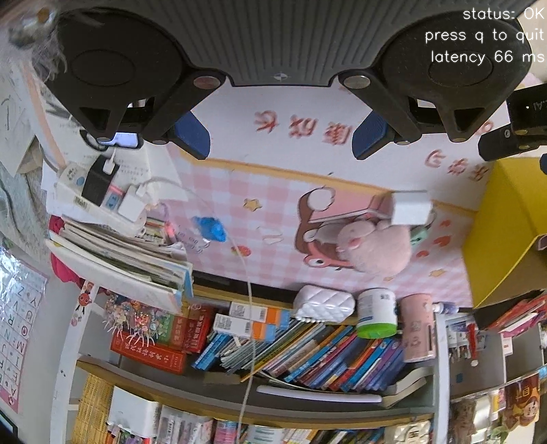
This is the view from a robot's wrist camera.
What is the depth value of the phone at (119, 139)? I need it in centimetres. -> 25.3 centimeters
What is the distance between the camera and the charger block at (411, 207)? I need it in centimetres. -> 29.3 centimeters
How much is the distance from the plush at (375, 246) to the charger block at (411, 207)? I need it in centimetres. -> 7.0 centimeters
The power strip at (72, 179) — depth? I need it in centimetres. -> 29.5 centimeters
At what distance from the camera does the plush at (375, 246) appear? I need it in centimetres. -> 32.0 centimeters
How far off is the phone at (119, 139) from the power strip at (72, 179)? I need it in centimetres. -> 14.2 centimeters
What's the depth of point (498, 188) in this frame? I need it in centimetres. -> 23.5 centimeters
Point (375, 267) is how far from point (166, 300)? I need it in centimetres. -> 35.2 centimeters
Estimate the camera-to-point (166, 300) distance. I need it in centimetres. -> 40.6 centimeters
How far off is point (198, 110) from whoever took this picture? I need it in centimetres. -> 25.2 centimeters
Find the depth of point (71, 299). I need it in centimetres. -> 58.2 centimeters
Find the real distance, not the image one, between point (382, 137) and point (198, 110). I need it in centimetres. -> 22.0 centimeters
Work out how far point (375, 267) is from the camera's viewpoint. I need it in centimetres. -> 32.5 centimeters
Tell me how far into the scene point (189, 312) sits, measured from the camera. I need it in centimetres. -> 65.0 centimeters
